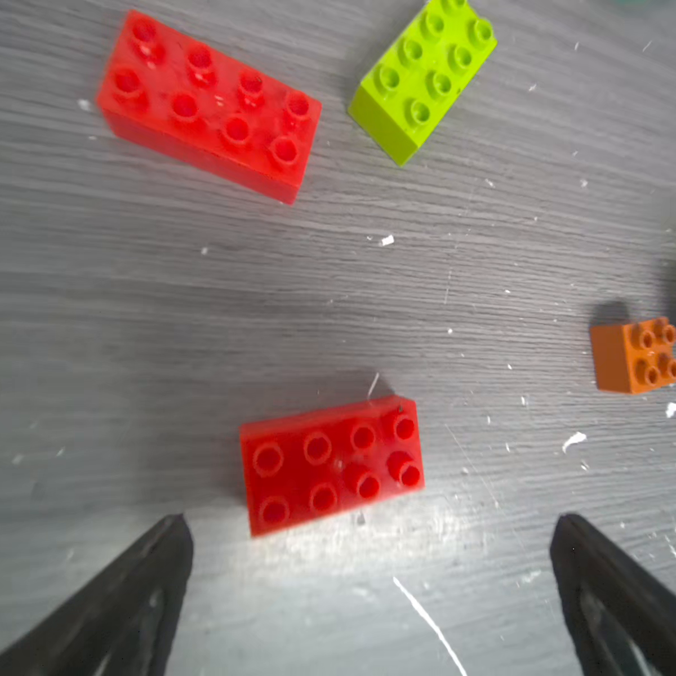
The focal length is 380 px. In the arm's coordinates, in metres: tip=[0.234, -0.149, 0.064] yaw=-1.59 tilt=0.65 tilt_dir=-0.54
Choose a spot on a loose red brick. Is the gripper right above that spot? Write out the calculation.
Loose red brick: at (332, 465)
Where the gripper would land: (332, 498)
Offset right in the image ~ 0.001 m
Offset up in the image ~ 0.010 m
Image right, in the arm's axes = (cos(yaw), sin(yaw)) = (cos(-1.59), sin(-1.59)) = (-0.019, -1.000)
Image up, in the arm's axes = (-sin(yaw), cos(yaw)) = (1.000, -0.019)
Move = offset right * image right + offset up * image up = 0.001 * (-0.019, -1.000) + 0.010 * (1.000, -0.019) = (0.010, -0.001) m
Target = tip + move = (0.234, -0.149) + (0.010, -0.001) = (0.244, -0.150) m
Distance to move = sqrt(0.010**2 + (-0.001)**2) = 0.010 m
Lined up (within 0.02 m)? 0.010 < 0.02, so yes
